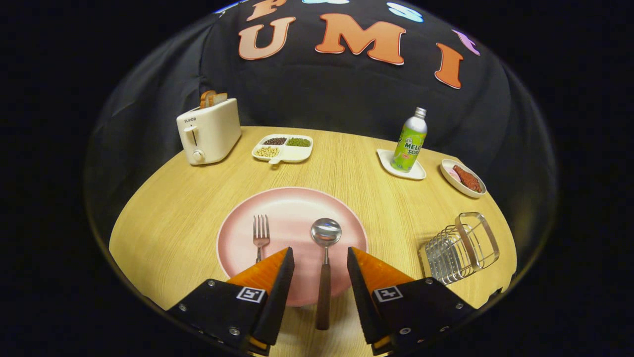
Input: Can you tell how far pixel 239,268 is from the camera?
A) 3.0 inches
B) 6.2 inches
Output: B
Input: Determine whether the pink plate at 292,208 is positioned at a distance of less than 5.7 inches from the camera.
A) No
B) Yes
Output: A
Input: Is the white toaster at 208,131 at less than 20 inches from the camera?
A) Yes
B) No
Output: A
